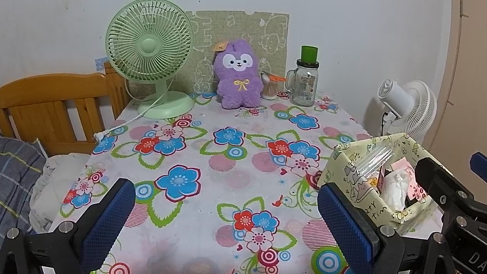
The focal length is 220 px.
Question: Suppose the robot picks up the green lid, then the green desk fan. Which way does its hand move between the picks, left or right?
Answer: left

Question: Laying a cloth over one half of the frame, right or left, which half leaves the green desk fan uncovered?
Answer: right

